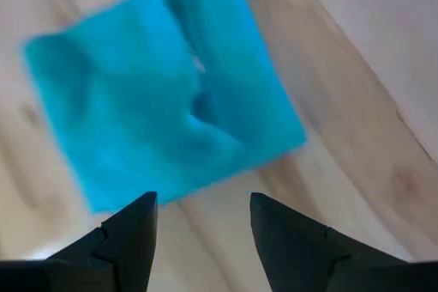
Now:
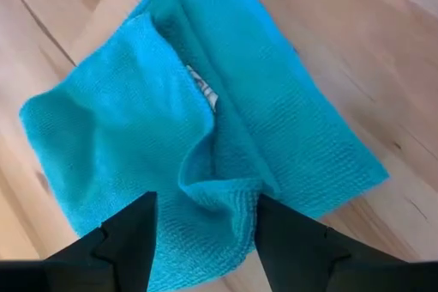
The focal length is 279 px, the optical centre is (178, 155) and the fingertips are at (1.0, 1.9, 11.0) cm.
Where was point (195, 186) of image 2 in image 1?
[183, 131]
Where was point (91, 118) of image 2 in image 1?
[93, 66]
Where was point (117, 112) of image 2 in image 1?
[118, 66]
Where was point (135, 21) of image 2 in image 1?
out of view
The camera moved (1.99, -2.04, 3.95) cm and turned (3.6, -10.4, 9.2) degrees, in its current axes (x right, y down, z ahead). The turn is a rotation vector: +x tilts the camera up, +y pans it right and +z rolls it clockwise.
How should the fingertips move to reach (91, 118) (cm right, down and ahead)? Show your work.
Match in image 1: (93, 66)
Lens distortion: small
With the camera's turn undone = (93, 66) rotated by (-3.6, 10.4, -9.2) degrees = (136, 98)
Parallax in x = 136 - 91 = 45 px
Pixels from centre = 136 - 178 = -42 px
Depth = (focal length * move right - pixels from centre * move ahead) / parallax = (279 * 1.99 - (-42) * 3.95) / 45 = (555.21 - (-165.9)) / 45 = 721.11 / 45 = 16.0 cm
Right of the camera = (x - centre x) * depth / focal length = (91 - 178) * 16.0 / 279 = -5.0 cm
Down from the camera = (y - centre y) * depth / focal length = (118 - 155) * 16.0 / 279 = -2.1 cm
From the fingertips = (right, down, depth) - fingertips = (-5.0, -2.1, 16.0) - (1.0, 1.9, 11.0) = (-6.0, -4.0, 5.0) cm
Would the fingertips close on that exact spot? no
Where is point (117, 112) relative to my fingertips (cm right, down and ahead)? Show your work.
Match in image 1: (118, 66)
Lens distortion: small
With the camera's turn undone = (118, 66) rotated by (-3.6, 10.4, -9.2) degrees = (158, 93)
Parallax in x = 158 - 117 = 41 px
Pixels from centre = 158 - 178 = -20 px
Depth = (focal length * move right - pixels from centre * move ahead) / parallax = (279 * 1.99 - (-20) * 3.95) / 41 = (555.21 - (-79)) / 41 = 634.21 / 41 = 15.5 cm
Right of the camera = (x - centre x) * depth / focal length = (117 - 178) * 15.5 / 279 = -3.4 cm
Down from the camera = (y - centre y) * depth / focal length = (112 - 155) * 15.5 / 279 = -2.4 cm
From the fingertips = (right, down, depth) - fingertips = (-3.4, -2.4, 15.5) - (1.0, 1.9, 11.0) = (-4.4, -4.3, 4.5) cm
Would the fingertips close on that exact spot? no
